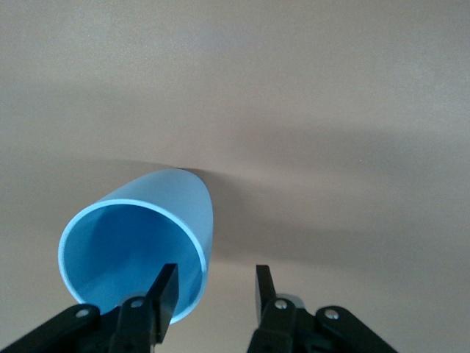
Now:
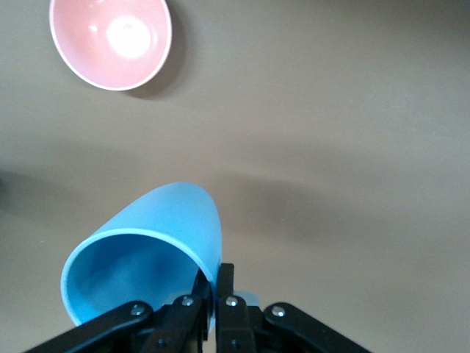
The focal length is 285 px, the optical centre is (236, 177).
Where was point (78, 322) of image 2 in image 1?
moved
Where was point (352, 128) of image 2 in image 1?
[274, 99]
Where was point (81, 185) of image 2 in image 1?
out of view
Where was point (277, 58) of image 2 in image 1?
out of view
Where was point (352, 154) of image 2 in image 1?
[281, 147]
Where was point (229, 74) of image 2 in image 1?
[36, 15]
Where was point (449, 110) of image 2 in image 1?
[459, 51]
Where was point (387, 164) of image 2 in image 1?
[346, 161]
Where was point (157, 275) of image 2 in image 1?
moved
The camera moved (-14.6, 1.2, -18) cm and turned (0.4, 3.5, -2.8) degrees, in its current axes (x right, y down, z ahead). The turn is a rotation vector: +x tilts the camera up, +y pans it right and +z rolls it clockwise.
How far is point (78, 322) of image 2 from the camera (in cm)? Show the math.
Match in image 1: it moved, so can't triangulate
Depth by eye: about 14.1 cm
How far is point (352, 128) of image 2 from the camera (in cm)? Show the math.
Match in image 1: (274, 99)
Lens distortion: small
Without the rotation = (274, 99) rotated by (-0.4, -3.5, 2.8) degrees = (260, 103)
Parallax in x = 260 - 352 = -92 px
Pixels from centre = 260 - 236 = 24 px
Depth = (focal length * move right - pixels from centre * move ahead) / parallax = (285 * (-14.6) - 24 * (-18)) / (-92) = (-4161 - (-432)) / (-92) = -3729 / (-92) = 40.5 cm
